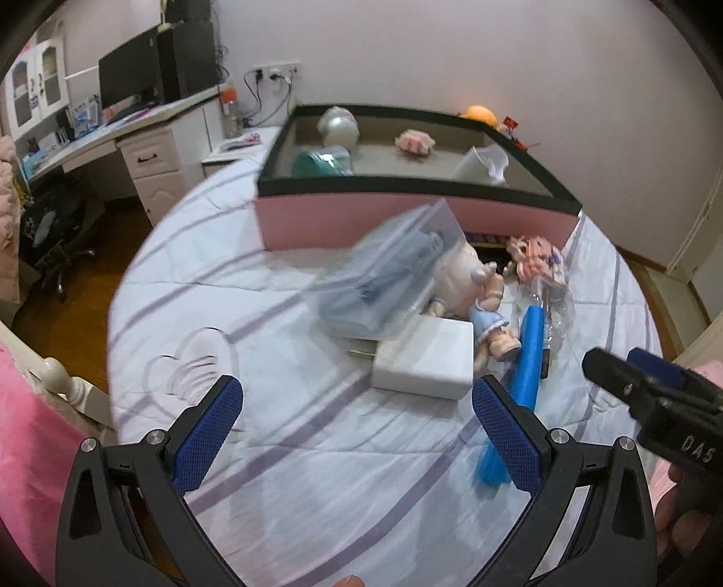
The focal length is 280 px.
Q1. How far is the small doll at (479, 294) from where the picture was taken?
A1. 14.8 centimeters

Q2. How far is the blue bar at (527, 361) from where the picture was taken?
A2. 12.4 centimeters

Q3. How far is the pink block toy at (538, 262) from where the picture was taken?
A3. 17.4 centimeters

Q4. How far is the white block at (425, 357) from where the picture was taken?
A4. 12.9 centimeters

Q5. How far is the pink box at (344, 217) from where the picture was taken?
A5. 18.7 centimeters

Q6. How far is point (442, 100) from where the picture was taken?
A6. 102.0 centimeters

